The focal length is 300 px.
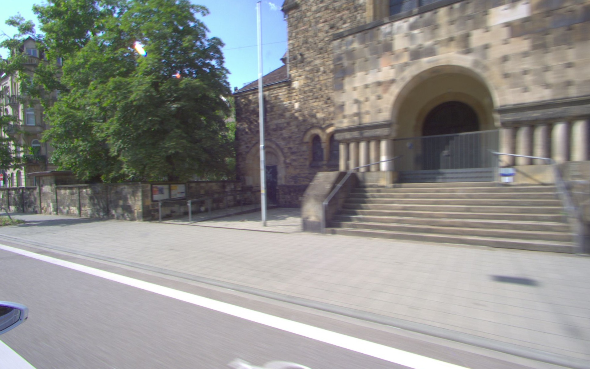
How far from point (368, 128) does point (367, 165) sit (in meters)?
1.31

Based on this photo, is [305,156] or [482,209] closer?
[482,209]

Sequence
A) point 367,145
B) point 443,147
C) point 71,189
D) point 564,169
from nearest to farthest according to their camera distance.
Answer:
point 564,169 → point 443,147 → point 367,145 → point 71,189

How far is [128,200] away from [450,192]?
533 inches

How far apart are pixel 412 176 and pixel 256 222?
6.08 meters

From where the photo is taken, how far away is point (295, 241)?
26.5 ft

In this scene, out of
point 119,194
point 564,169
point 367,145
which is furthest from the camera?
point 119,194

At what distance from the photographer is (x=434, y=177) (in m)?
10.6

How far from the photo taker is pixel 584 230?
5920 millimetres

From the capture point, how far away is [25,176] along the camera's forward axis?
37.5 metres

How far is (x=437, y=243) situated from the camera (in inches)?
288

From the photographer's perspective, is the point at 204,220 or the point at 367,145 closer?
the point at 367,145

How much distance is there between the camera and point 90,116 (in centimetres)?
1486

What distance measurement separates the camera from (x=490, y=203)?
8.10 m

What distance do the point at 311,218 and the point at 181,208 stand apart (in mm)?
8679

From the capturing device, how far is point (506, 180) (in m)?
8.72

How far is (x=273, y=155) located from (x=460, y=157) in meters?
10.0

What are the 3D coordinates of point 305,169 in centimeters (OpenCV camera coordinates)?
(56, -107, 1654)

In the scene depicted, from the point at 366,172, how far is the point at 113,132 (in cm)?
1053

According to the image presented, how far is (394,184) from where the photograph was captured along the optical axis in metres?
10.4

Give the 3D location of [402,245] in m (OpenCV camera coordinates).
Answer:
(2.54, 1.27, 7.16)

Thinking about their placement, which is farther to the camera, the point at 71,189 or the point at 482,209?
the point at 71,189

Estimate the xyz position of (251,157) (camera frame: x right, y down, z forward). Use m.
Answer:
(-2.72, -1.93, 18.59)
